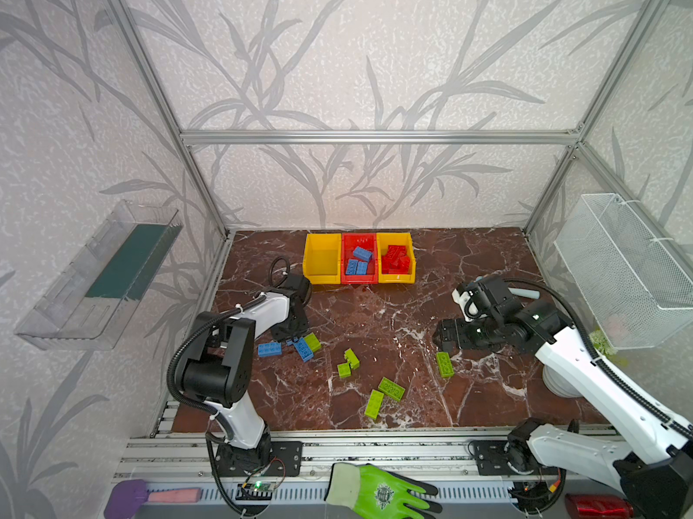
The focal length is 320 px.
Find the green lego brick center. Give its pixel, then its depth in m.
(350, 356), 0.887 m
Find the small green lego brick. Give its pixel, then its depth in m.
(344, 370), 0.874 m
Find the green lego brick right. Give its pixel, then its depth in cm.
(446, 368), 87.3 cm
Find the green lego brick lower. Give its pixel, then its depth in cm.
(387, 386), 84.1 cm
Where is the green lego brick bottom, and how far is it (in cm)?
(374, 402), 81.7 cm
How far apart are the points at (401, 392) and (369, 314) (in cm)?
25.6
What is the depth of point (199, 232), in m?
1.11
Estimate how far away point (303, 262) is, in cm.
104.0
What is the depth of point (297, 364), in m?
0.90
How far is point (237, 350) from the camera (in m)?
0.49
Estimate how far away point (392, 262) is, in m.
1.09
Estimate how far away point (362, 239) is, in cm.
116.9
